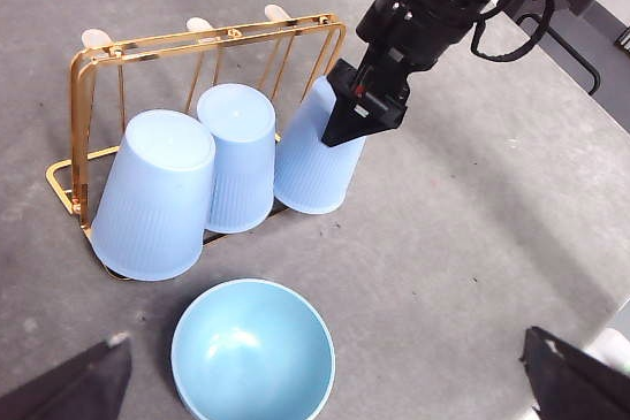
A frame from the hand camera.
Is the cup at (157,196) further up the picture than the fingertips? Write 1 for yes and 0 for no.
1
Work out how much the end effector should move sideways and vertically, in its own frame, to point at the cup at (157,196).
left: 11.2 cm / down: 3.3 cm
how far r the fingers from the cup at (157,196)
24.7 cm
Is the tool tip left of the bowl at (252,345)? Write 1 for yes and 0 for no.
0
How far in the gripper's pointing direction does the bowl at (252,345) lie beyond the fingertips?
26.0 cm
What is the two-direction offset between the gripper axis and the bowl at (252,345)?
left: 6.3 cm / down: 17.5 cm
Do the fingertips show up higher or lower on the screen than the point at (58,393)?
higher
